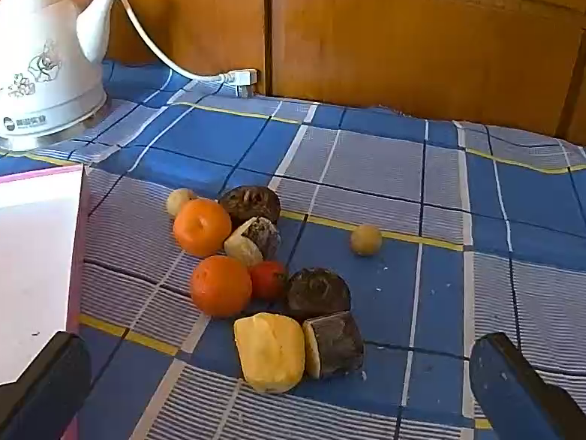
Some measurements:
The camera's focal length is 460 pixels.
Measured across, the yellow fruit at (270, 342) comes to 1.4 in.
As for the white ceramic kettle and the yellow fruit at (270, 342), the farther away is the white ceramic kettle.
